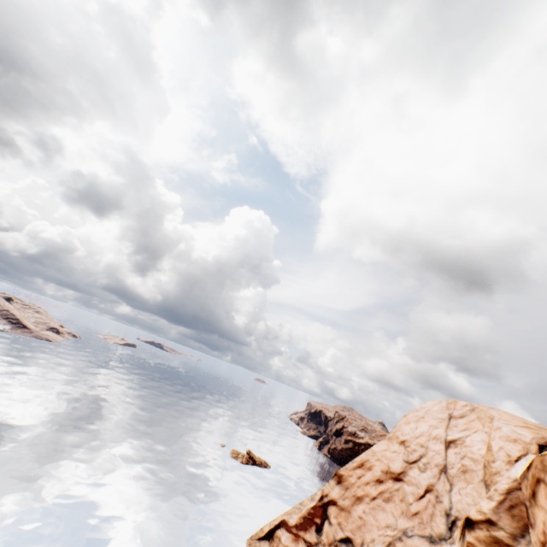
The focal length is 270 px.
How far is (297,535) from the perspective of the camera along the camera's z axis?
36.7 metres

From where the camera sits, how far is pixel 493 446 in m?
28.9

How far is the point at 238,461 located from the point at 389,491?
1527 inches

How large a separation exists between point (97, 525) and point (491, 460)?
43878 mm

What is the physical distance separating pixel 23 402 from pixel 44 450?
19.9 meters

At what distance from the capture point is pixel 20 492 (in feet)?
105

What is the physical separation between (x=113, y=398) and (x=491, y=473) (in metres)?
82.8

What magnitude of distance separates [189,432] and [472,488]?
62776 mm

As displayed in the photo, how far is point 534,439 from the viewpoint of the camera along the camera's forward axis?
2616 centimetres

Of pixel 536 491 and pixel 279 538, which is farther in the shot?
pixel 279 538

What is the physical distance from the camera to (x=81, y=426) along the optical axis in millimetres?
53281

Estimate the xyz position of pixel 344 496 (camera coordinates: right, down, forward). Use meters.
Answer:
(10.55, 33.33, 40.94)

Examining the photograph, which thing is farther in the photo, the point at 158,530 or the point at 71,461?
the point at 71,461

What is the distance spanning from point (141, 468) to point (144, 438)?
523 inches

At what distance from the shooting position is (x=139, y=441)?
55.8m

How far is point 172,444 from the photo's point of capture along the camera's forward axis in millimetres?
59875

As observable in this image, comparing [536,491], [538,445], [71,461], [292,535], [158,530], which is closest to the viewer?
[536,491]

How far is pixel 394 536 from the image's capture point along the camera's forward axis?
31.8m

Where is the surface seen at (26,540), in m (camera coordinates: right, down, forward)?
(-23.93, 25.83, 26.45)

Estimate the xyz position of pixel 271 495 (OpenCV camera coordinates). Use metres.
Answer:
(-0.42, 43.49, 53.62)

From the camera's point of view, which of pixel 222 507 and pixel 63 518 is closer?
pixel 63 518

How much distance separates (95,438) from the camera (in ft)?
166

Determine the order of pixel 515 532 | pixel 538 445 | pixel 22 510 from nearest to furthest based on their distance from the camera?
1. pixel 515 532
2. pixel 538 445
3. pixel 22 510
